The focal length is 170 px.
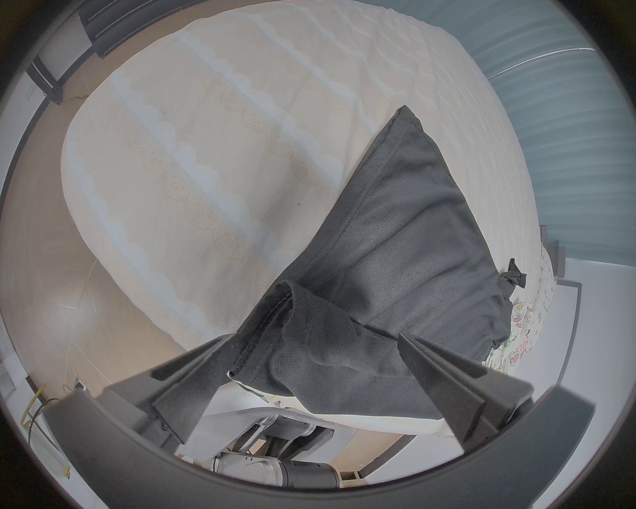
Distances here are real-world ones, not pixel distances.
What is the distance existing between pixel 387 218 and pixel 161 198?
171mm

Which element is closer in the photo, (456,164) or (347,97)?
(347,97)

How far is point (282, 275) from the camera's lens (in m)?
0.122

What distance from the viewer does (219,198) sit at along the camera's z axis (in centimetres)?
10.6

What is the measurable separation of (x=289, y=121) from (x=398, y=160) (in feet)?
0.329

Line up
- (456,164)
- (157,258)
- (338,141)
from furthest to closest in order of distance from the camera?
(456,164) → (338,141) → (157,258)

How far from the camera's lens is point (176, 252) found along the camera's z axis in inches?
3.86

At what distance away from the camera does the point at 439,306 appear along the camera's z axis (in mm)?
169

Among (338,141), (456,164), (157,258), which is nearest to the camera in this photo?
(157,258)

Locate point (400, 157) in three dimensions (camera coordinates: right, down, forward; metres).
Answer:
(0.078, -0.089, 0.136)

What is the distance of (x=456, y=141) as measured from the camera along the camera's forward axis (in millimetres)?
191

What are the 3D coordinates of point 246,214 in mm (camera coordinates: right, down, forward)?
(-48, -28, 113)

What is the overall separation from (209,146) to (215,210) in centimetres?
4.9

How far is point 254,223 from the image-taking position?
11.5 centimetres

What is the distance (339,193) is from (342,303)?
3.48 inches

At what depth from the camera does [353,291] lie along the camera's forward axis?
13.3 centimetres

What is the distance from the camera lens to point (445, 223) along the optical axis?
0.165m

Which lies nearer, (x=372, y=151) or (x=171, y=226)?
(x=171, y=226)

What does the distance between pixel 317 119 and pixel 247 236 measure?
4.50 inches

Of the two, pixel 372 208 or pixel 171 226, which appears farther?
pixel 372 208

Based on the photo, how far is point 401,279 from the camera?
0.479ft

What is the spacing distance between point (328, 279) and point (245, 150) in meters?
0.114

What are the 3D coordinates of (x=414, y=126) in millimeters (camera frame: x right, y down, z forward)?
(103, -134, 139)
